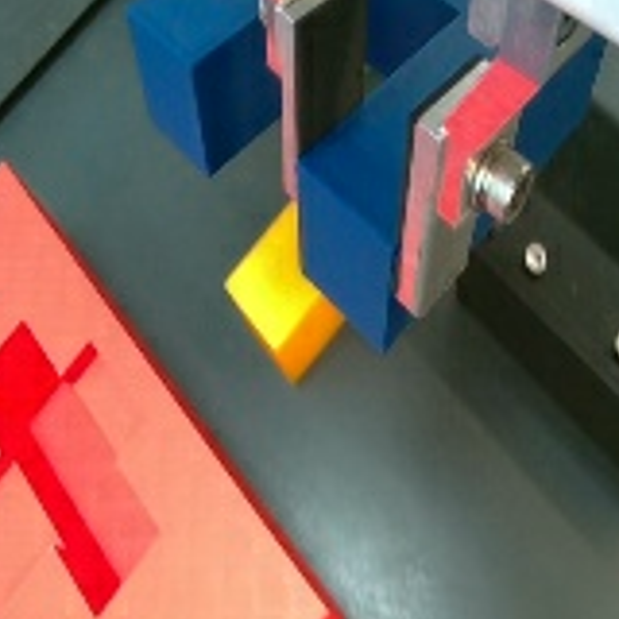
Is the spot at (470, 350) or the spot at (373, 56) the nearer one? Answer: That's the spot at (373, 56).
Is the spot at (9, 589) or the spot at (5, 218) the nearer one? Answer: That's the spot at (9, 589).
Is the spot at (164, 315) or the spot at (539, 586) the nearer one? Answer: That's the spot at (539, 586).
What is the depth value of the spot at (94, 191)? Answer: The depth is 0.360 m.
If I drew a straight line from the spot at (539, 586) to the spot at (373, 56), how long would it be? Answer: About 0.176 m apart.
